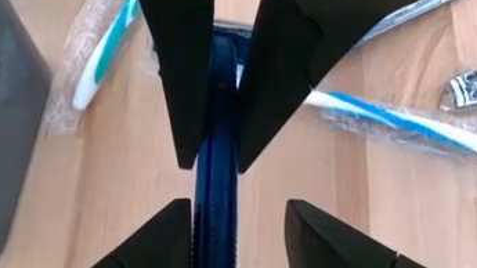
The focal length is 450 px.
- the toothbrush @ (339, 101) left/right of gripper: Right.
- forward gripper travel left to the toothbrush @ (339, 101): 0.11m.
